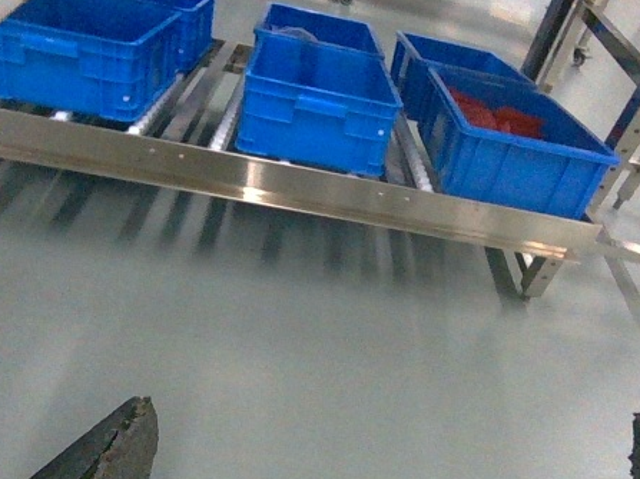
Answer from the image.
true distance the spot at pixel (198, 166) to the spot at pixel (29, 126) (cm)	32.5
true distance the spot at pixel (478, 143) to the spot at pixel (239, 136) (cm)	49.2
true distance the spot at pixel (119, 3) to the spot at pixel (457, 146) (cm)	96.7
